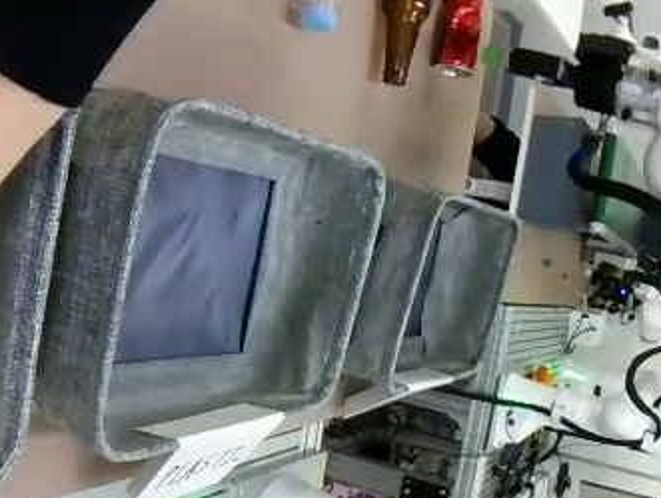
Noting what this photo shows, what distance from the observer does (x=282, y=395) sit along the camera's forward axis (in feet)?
2.089

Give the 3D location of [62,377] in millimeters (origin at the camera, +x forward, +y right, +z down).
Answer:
(412, -162, 74)

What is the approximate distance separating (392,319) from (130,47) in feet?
1.279

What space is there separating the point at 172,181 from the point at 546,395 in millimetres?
2029

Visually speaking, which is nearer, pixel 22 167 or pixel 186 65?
pixel 22 167

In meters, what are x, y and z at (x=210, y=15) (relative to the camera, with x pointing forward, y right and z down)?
(0.551, -0.094, -0.186)

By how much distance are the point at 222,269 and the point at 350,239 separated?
0.114 m

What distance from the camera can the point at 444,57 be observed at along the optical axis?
881 mm

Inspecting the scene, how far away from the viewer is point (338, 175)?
633mm

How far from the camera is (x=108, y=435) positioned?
447 millimetres

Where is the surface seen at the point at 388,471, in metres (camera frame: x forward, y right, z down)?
(2.301, 0.190, 0.726)

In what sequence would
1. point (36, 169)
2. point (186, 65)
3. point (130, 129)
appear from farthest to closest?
point (186, 65), point (130, 129), point (36, 169)

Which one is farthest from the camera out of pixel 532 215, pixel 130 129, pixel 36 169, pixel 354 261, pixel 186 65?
pixel 532 215

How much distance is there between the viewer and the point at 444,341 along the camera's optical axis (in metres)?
0.999

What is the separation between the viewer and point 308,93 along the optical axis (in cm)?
68.1

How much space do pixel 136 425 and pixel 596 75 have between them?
0.620 m

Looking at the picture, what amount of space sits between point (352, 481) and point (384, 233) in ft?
5.845

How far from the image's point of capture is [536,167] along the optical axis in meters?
1.939

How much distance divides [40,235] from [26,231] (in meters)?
0.010

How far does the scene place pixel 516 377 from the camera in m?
2.137

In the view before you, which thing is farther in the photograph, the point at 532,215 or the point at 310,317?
the point at 532,215

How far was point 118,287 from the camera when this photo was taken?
38.9 centimetres

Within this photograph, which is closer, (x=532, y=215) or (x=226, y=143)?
(x=226, y=143)
